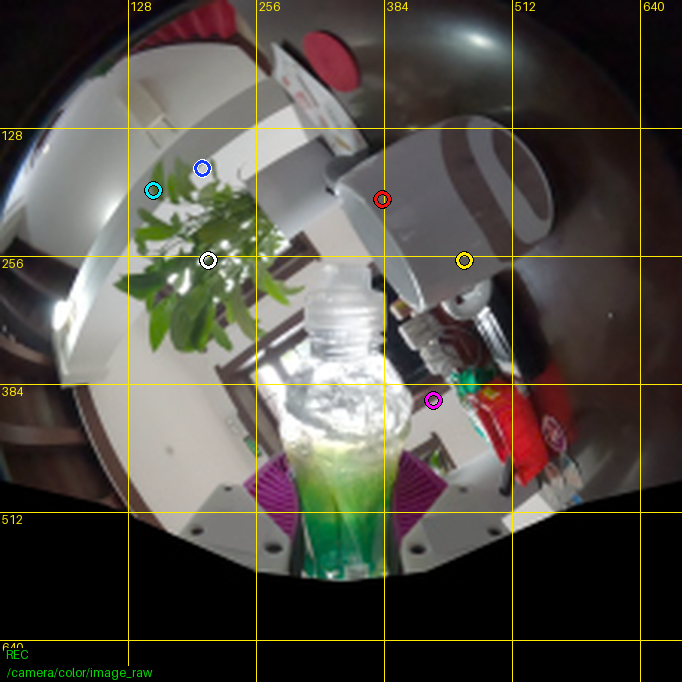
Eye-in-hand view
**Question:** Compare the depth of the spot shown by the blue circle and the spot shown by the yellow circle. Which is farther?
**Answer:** spot shown by the blue circle

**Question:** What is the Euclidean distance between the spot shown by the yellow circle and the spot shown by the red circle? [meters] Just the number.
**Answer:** 0.046

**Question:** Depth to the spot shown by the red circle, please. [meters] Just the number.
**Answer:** 0.099

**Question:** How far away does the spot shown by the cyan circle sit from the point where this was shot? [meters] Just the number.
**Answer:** 0.415

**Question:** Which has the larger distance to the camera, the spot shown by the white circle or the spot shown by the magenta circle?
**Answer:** spot shown by the magenta circle

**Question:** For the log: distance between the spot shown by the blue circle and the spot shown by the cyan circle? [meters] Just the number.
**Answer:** 0.578

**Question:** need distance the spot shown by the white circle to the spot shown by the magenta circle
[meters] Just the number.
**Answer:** 3.210

